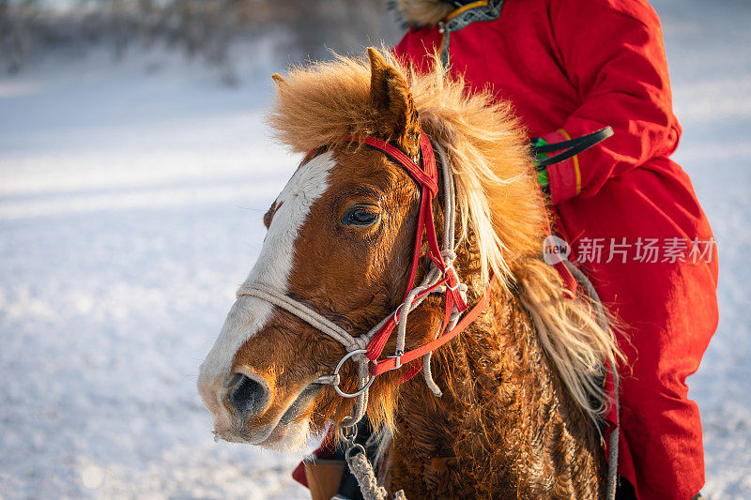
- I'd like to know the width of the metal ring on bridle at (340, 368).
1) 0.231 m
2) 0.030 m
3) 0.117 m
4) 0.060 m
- 4) 0.060 m
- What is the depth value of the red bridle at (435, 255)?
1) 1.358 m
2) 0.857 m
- 2) 0.857 m
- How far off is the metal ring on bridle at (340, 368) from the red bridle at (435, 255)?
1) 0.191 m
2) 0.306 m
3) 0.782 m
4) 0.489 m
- 1) 0.191 m
